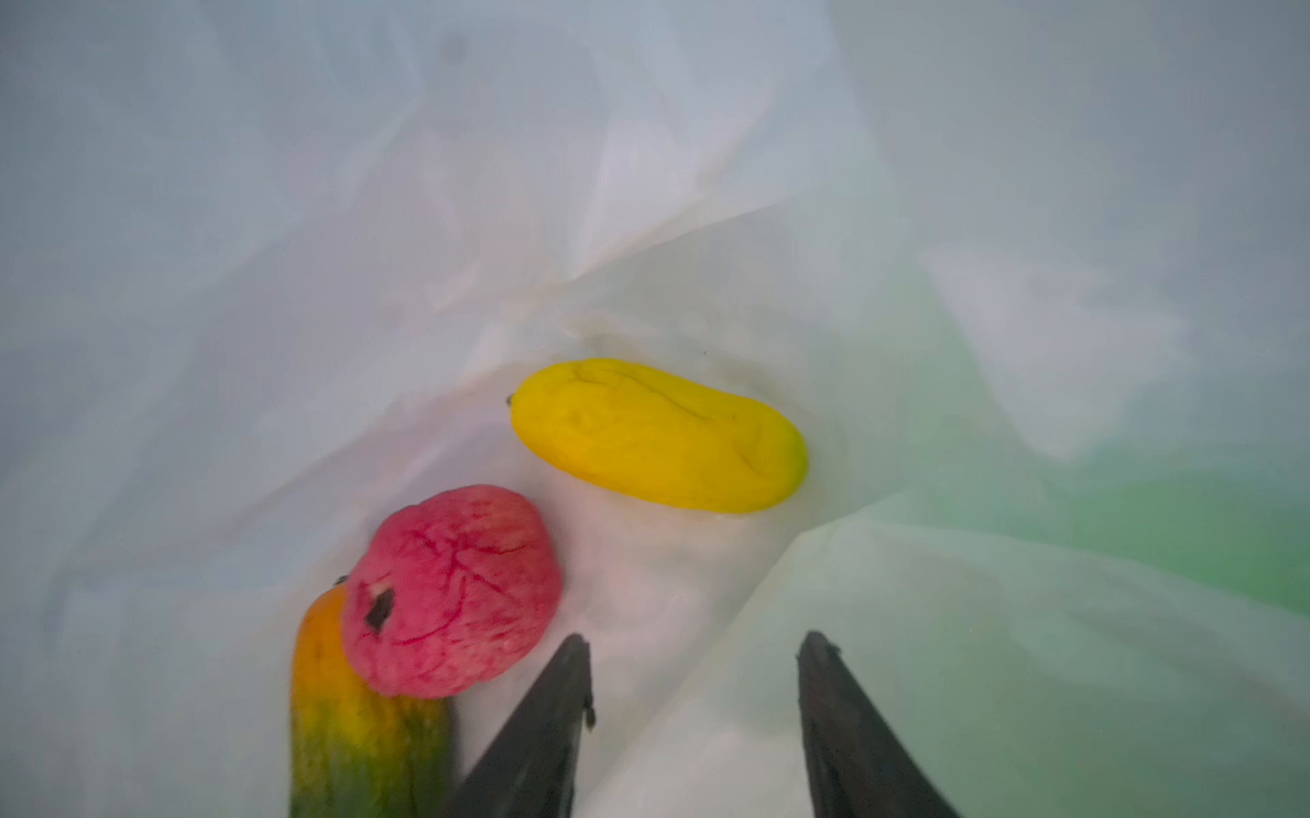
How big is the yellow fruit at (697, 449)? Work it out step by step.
Physical span ≈ 11.3 cm
Edge pixels: (516, 392), (801, 482)
Span in pixels = √((801 − 516)² + (482 − 392)²) = 299 px
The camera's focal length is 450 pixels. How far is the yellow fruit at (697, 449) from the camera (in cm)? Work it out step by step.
Depth = focal length × physical span ÷ span in pixels = 450 × 11.3 ÷ 299 = 17.0 cm
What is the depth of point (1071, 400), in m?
0.165
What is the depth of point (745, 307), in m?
0.209
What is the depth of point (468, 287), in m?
0.259
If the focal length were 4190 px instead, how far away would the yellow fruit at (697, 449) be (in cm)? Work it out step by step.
Depth = focal length × physical span ÷ span in pixels = 4190 × 11.3 ÷ 299 = 158.4 cm
